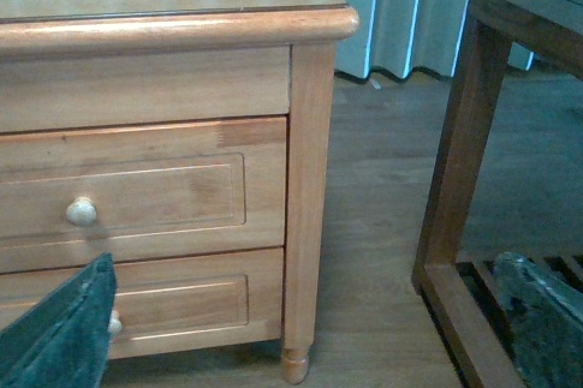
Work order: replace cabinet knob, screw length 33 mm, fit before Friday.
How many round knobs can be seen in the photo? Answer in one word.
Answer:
Two
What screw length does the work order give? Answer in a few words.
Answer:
33 mm
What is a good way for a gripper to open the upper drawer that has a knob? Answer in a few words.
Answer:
Grip the knob, pull straight out
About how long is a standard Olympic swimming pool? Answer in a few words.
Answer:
50 metres
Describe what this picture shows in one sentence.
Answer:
A light wooden cabinet with knobbed drawers stands on a grey-brown floor beside a darker wooden frame, with a blue-green curtain behind.
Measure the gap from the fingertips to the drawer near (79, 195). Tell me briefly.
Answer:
Roughly 36.3 cm.
